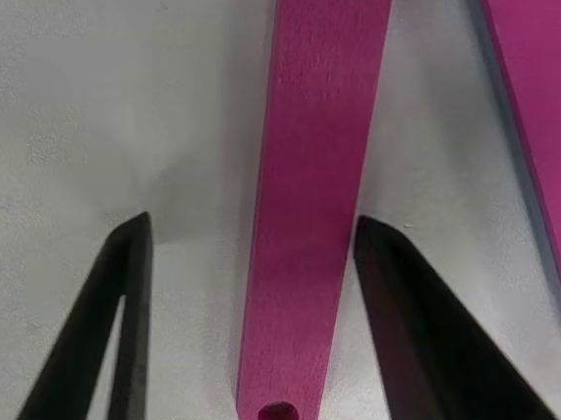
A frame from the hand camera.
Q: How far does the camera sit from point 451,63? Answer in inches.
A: approximately 4.7 in
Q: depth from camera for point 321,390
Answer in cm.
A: approximately 13.4 cm
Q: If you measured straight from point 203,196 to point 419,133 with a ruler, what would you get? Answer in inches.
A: approximately 1.7 in
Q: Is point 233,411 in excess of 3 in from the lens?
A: yes
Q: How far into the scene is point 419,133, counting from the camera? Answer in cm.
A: approximately 12.3 cm
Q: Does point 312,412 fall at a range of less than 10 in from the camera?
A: yes
